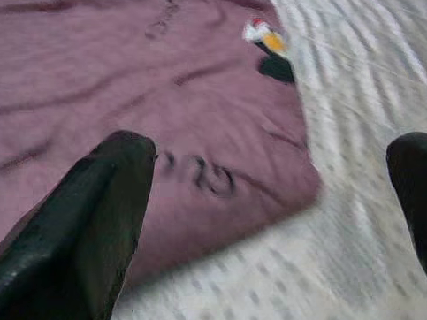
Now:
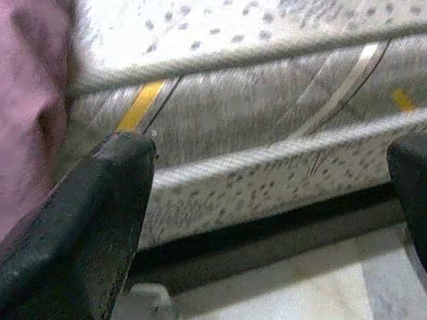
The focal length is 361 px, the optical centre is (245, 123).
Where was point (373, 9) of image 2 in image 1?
out of view
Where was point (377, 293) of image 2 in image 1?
out of view
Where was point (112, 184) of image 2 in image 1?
on the gripper
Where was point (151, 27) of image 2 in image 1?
[403, 295]
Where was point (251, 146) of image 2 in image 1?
out of view
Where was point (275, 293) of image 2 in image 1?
out of view
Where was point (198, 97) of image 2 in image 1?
out of view
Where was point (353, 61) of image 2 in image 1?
out of view
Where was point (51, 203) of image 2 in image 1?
on the gripper
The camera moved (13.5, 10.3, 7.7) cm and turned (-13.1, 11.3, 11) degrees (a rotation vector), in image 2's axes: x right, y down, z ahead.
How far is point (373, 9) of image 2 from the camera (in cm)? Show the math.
Same point in image 1: out of view, so can't triangulate
Estimated depth ~ 25.2 cm
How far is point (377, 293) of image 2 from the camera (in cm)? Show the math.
Same point in image 1: out of view, so can't triangulate
Estimated depth ~ 54.9 cm
